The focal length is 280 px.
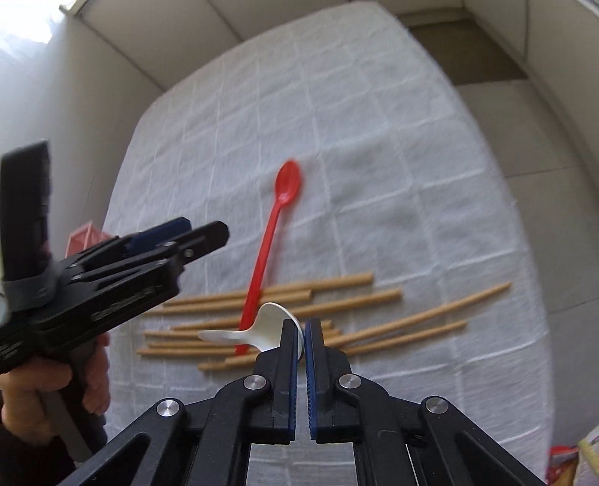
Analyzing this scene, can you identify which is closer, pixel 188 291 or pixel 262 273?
pixel 262 273

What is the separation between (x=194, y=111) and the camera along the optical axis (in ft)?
1.316

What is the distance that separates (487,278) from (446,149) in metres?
0.111

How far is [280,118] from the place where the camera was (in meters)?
0.298

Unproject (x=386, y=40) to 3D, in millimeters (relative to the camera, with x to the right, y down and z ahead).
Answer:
(110, -275, 271)

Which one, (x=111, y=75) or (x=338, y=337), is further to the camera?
(x=111, y=75)

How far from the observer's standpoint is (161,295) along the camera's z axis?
118 millimetres

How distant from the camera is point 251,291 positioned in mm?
229

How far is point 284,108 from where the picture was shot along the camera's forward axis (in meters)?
0.302

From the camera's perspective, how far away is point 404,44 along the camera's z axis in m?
0.257

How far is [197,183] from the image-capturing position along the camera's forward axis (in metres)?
0.323

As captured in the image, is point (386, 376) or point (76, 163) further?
point (76, 163)

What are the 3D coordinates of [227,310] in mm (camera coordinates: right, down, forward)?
(-68, 52, 244)

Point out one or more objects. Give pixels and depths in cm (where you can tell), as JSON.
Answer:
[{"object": "white spoon", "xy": [261, 325]}, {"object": "red spoon", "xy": [270, 232], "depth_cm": 23.9}, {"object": "chopsticks", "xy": [338, 305], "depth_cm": 19.9}]

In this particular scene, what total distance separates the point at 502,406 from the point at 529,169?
536 mm

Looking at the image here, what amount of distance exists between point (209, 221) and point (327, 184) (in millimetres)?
133

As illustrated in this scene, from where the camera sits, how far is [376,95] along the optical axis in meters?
0.249

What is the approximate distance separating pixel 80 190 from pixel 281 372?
2.597 ft
